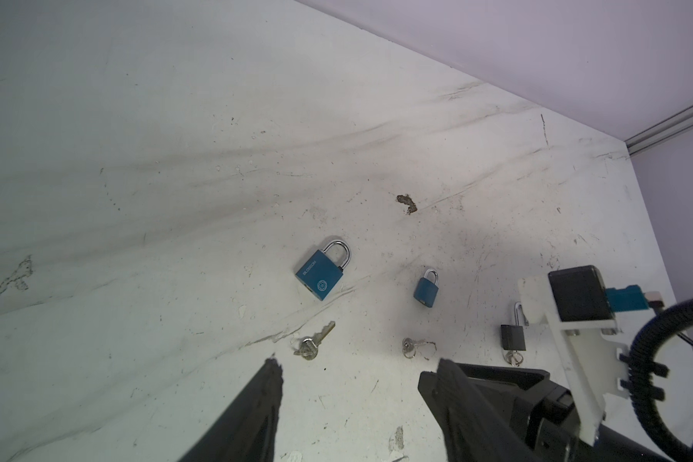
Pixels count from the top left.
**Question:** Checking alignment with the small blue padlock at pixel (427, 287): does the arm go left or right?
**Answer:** right

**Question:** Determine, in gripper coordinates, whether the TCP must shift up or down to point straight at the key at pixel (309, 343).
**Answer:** down

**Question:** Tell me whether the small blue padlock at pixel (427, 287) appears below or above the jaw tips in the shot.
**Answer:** above

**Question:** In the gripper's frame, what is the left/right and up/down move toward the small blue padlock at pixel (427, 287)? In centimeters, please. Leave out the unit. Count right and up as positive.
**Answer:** 8.0, -11.1

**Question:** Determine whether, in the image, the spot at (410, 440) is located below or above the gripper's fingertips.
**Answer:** below

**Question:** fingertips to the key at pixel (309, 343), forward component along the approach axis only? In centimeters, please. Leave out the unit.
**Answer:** 12.1

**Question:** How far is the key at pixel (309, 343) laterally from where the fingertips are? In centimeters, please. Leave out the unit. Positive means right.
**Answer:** -5.1

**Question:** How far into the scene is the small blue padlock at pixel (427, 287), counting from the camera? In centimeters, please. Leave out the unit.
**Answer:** 31.0

